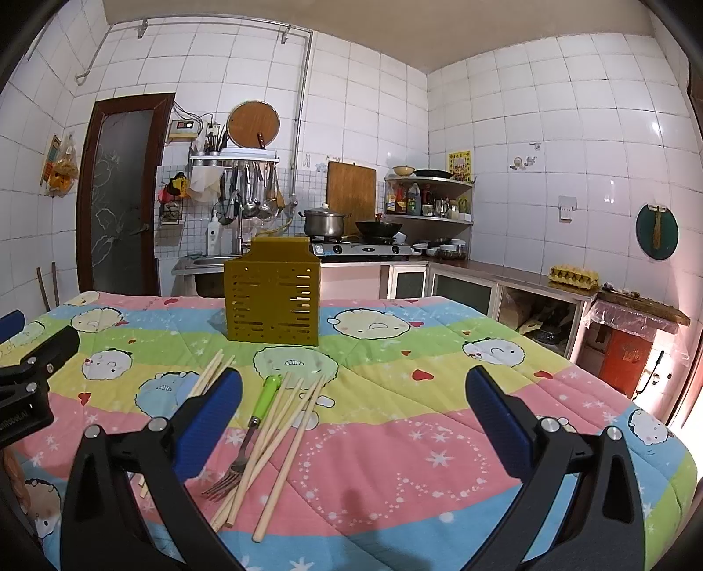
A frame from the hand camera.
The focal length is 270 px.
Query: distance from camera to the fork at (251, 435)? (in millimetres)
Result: 207 millimetres
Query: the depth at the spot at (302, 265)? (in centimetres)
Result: 39.6 centimetres
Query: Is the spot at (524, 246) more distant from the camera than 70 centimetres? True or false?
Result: True
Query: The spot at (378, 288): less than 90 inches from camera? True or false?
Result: True
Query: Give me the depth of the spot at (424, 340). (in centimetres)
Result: 42.5 centimetres
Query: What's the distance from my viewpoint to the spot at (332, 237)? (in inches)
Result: 62.1 inches
